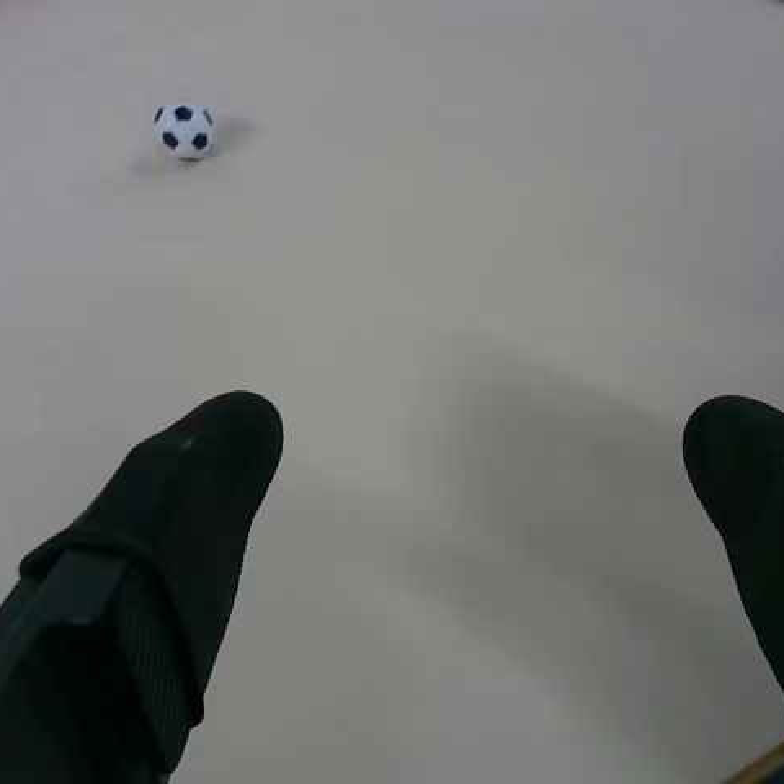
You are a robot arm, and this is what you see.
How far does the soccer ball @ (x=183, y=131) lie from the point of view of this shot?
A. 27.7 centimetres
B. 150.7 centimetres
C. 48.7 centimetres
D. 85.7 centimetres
A
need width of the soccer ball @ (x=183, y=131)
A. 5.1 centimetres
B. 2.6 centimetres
B
